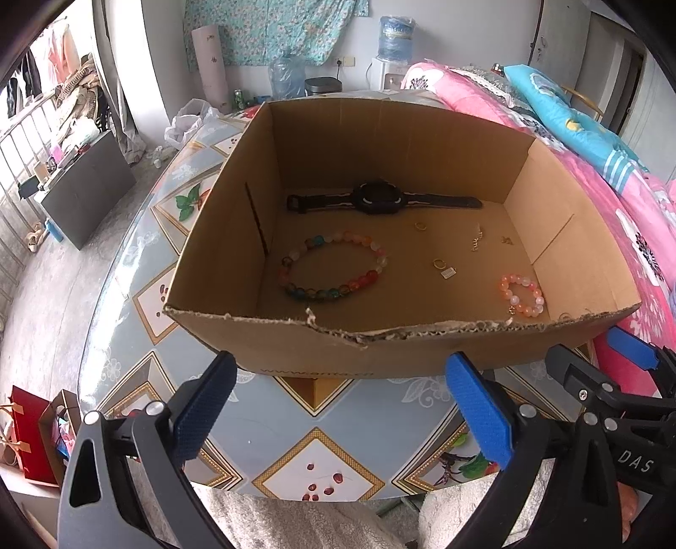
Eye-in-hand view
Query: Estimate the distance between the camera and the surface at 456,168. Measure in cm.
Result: Roughly 24.7 cm
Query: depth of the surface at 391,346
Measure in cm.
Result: Roughly 9.9 cm
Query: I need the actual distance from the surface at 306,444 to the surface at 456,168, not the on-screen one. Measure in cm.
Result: Roughly 29.7 cm
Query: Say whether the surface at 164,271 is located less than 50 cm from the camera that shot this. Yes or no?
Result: Yes
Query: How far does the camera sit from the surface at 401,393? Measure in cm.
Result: Roughly 17.6 cm
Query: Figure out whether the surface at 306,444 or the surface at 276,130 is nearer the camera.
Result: The surface at 306,444
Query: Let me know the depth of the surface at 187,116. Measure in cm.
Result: Roughly 112.3 cm
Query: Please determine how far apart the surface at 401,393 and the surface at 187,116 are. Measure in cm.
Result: Roughly 172.0 cm
